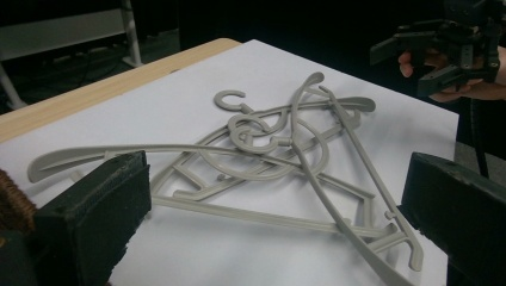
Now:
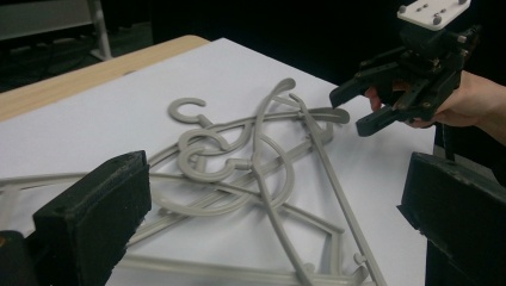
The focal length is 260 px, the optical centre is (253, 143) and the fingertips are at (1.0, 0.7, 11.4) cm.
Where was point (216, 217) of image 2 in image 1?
[266, 182]
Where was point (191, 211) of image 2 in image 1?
[246, 176]
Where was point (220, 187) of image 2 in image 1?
[266, 159]
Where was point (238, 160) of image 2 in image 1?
[280, 138]
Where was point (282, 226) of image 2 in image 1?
[322, 189]
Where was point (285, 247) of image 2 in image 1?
[326, 204]
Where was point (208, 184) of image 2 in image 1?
[256, 156]
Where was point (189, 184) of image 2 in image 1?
[240, 156]
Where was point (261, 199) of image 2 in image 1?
[302, 170]
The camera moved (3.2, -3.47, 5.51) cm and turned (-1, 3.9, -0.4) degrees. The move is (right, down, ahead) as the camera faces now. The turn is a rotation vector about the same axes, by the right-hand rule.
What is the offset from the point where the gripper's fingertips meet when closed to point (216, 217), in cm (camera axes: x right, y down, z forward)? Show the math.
Same point in image 1: (266, 182)
Lens distortion: small
With the camera's turn undone = (266, 182) rotated by (1, -3.9, 0.4) degrees = (248, 177)
Shift in y = 177 - 217 = -40 px
Pixels from centre = 177 - 143 = 34 px
Depth = (focal length * move down - pixels from centre * move ahead) / shift = (260 * (-3.47) - 34 * 5.51) / (-40) = (-902.2 - 187.34) / (-40) = -1089.54 / (-40) = 27.2 cm
Right of the camera = (x - centre x) * depth / focal length = (216 - 253) * 27.2 / 260 = -3.9 cm
Down from the camera = (y - centre y) * depth / focal length = (217 - 143) * 27.2 / 260 = 7.7 cm
From the fingertips = (right, down, depth) - fingertips = (-3.9, 7.7, 27.2) - (1.0, 0.7, 11.4) = (-4.9, 7.0, 15.8) cm
Between the fingers? no
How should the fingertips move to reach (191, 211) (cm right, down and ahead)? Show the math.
Same point in image 1: (246, 176)
Lens distortion: small
With the camera's turn undone = (246, 176) rotated by (1, -3.9, 0.4) degrees = (228, 171)
Shift in y = 171 - 211 = -40 px
Pixels from centre = 171 - 143 = 28 px
Depth = (focal length * move down - pixels from centre * move ahead) / shift = (260 * (-3.47) - 28 * 5.51) / (-40) = (-902.2 - 154.28) / (-40) = -1056.48 / (-40) = 26.4 cm
Right of the camera = (x - centre x) * depth / focal length = (191 - 253) * 26.4 / 260 = -6.3 cm
Down from the camera = (y - centre y) * depth / focal length = (211 - 143) * 26.4 / 260 = 6.9 cm
From the fingertips = (right, down, depth) - fingertips = (-6.3, 6.9, 26.4) - (1.0, 0.7, 11.4) = (-7.3, 6.2, 15.0) cm
Between the fingers? no
